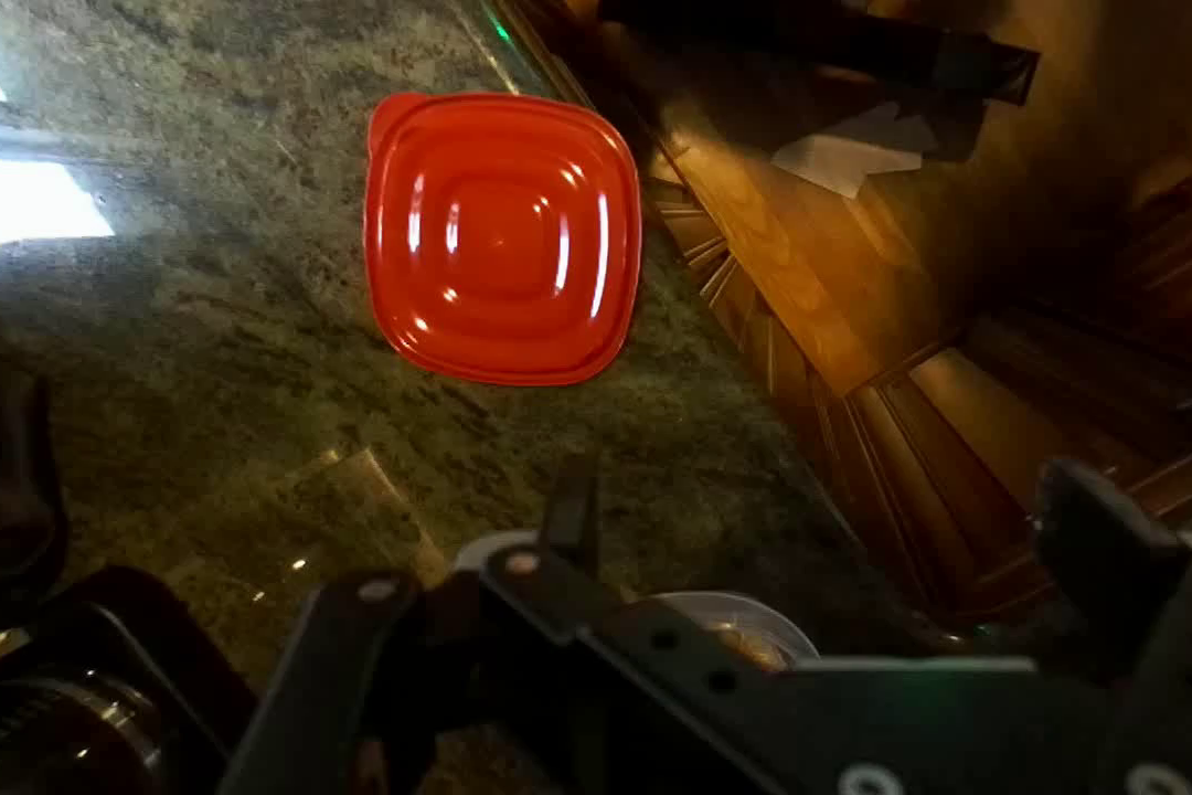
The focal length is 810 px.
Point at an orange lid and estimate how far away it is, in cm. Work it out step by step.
Location: (503, 239)
Opposite edges: (503, 94), (503, 385)
Apparent size = 385 - 94 = 291 px
True size ≈ 16.5 cm
Distance from the camera = focal length · true size / apparent size = 810 · 16.5 / 291 = 45.9 cm
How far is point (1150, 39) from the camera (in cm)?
113.6
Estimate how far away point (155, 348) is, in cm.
52.7
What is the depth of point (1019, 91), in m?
1.107
